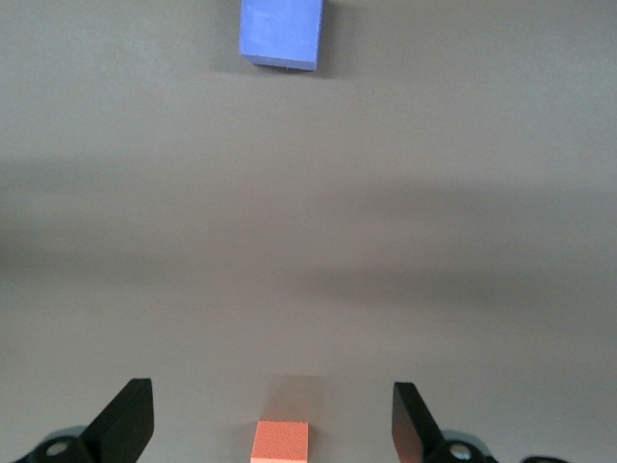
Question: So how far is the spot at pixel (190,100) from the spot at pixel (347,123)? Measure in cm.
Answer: ~15cm

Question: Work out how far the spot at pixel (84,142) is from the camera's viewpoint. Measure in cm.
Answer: ~40cm

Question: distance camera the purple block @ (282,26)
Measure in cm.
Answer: ~31cm

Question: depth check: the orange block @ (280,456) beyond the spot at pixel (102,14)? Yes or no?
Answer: yes

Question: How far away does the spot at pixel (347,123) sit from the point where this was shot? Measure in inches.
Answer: ~15in

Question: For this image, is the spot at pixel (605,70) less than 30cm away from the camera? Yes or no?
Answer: no

